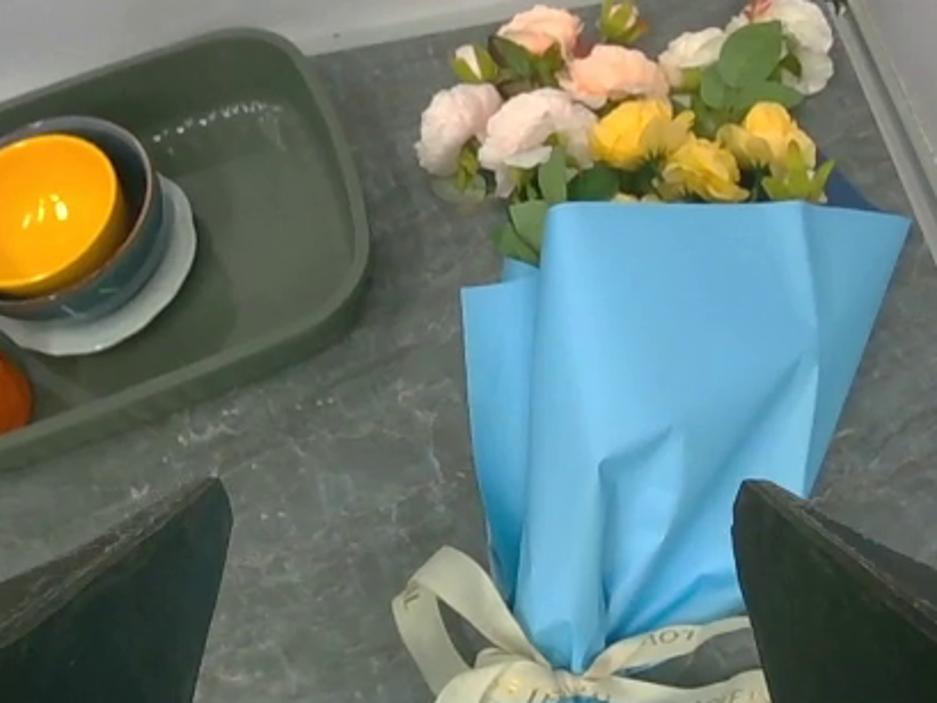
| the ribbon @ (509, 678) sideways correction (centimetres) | 1.2 to the right |
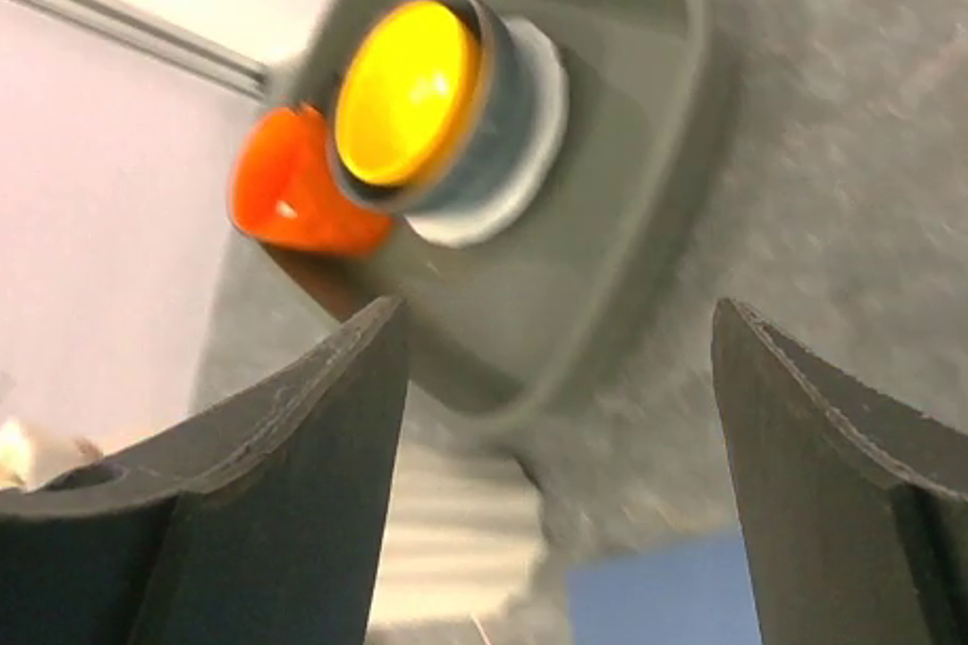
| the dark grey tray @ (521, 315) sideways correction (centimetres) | 2.5 to the left |
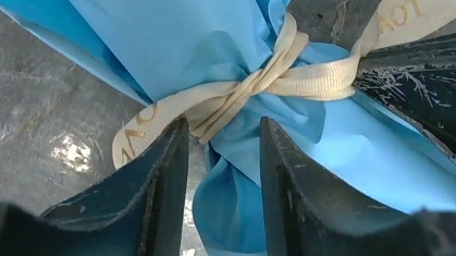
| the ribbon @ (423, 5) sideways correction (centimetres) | 9.7 to the right |
